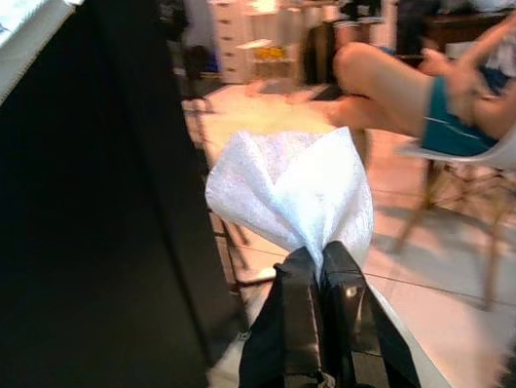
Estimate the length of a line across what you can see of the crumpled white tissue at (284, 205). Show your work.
Physical span ≈ 4.9 cm
Edge pixels: (212, 208), (371, 202)
Apparent span = √((371 − 212)² + (208 − 202)²) = 159 px
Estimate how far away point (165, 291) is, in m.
0.816
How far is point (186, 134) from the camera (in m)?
0.806
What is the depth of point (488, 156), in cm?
90.9
